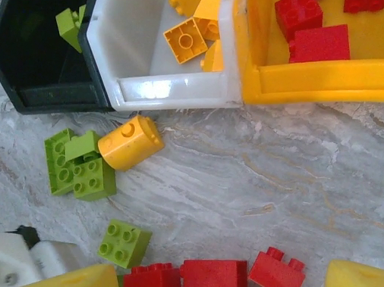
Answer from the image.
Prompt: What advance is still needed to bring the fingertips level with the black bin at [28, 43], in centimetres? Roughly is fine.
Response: 26 centimetres

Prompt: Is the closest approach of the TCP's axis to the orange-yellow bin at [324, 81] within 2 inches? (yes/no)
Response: no

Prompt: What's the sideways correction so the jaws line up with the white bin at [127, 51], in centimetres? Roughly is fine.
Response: left 8 centimetres

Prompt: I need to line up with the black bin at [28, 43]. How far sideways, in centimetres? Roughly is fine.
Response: left 20 centimetres

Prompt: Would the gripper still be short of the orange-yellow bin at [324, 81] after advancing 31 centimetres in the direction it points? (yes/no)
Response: no

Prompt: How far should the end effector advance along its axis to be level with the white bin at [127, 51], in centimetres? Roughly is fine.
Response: 22 centimetres

